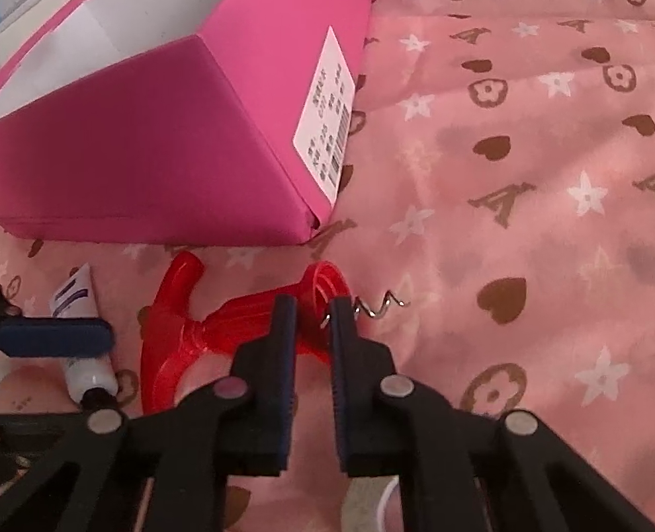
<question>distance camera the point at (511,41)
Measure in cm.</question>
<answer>20.9</answer>
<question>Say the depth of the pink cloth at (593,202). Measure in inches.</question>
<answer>5.4</answer>
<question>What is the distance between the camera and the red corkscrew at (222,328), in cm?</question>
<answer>14.4</answer>
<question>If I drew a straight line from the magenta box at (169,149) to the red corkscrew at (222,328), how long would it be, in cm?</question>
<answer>6.7</answer>
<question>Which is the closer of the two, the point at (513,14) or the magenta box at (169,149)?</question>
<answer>magenta box at (169,149)</answer>
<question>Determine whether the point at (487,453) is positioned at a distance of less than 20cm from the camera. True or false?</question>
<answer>True</answer>
